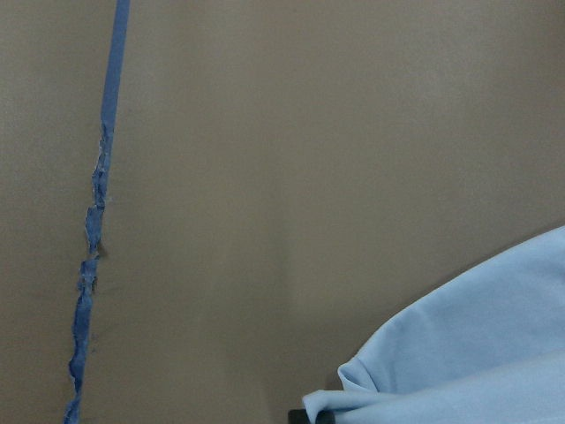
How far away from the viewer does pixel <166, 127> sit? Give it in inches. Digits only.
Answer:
10.3
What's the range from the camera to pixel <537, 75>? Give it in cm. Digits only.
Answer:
26.5
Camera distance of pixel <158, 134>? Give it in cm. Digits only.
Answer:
26.1
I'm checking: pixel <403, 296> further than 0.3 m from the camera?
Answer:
no
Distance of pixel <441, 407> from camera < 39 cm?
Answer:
yes
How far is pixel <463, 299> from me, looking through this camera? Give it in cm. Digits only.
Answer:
22.5
